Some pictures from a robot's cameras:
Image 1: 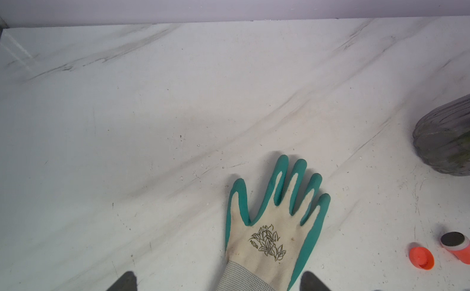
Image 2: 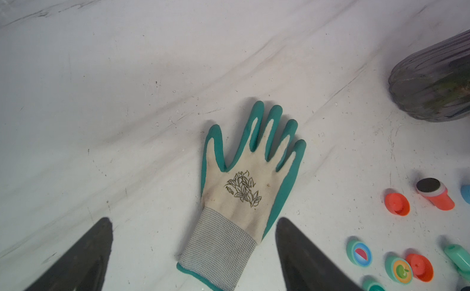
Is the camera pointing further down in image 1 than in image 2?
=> No.
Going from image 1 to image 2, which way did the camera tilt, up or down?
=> Down.
